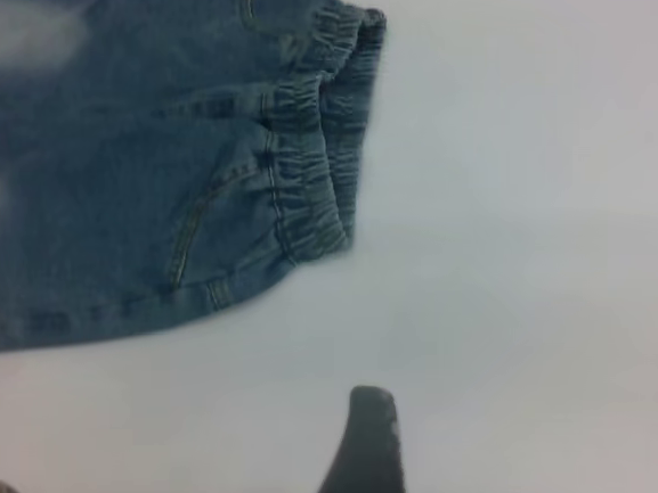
From the camera, how far is the waistband at (x=316, y=163)? Answer: Approximately 20 inches
What's the length of the vector from the surface at (x=640, y=118) to the waistband at (x=316, y=163)? Answer: Approximately 9 inches
Determine the distance from the surface at (x=228, y=114) to the surface at (x=339, y=75). Answer: Approximately 4 inches
